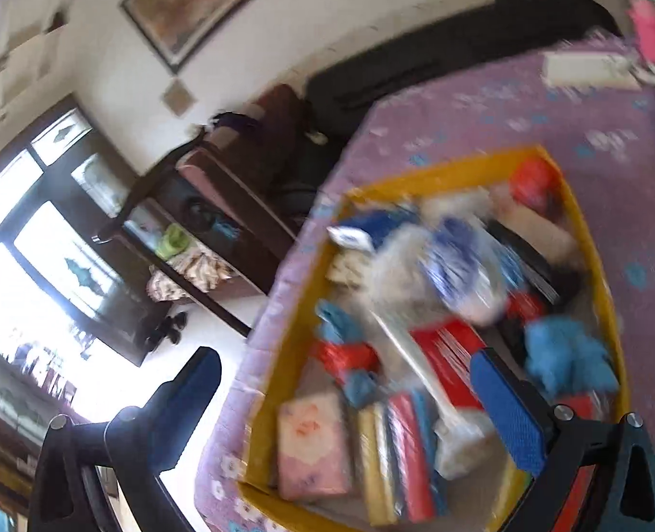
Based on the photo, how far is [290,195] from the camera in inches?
54.00

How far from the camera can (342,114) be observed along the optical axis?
1498mm

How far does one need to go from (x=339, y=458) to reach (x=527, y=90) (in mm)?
576

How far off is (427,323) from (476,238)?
0.064m

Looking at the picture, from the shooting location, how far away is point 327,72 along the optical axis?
4.706 feet

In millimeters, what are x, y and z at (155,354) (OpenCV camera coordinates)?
(-1594, 809, 2316)

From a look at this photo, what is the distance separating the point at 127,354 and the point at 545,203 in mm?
3155

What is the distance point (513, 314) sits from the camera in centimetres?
15.0

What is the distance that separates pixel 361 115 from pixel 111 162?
8.929 ft

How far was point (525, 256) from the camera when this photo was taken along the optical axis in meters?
0.157

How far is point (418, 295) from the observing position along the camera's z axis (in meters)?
0.208

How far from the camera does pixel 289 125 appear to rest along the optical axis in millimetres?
1561

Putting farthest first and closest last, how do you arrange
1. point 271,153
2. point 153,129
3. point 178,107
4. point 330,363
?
point 153,129 > point 178,107 > point 271,153 > point 330,363

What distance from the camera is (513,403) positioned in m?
0.067

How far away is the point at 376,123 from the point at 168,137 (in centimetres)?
253.0

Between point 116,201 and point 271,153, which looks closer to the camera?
point 271,153

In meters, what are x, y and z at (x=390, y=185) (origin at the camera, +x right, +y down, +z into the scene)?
(0.069, -0.089, 0.314)

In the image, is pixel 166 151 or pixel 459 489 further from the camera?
pixel 166 151

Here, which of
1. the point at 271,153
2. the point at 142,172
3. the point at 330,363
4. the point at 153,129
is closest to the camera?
the point at 330,363

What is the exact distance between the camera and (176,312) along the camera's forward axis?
2.567 meters

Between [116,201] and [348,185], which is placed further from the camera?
[116,201]

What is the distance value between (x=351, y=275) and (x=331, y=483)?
0.579 ft

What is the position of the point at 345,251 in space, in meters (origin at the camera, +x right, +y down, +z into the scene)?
(0.018, -0.015, 0.295)
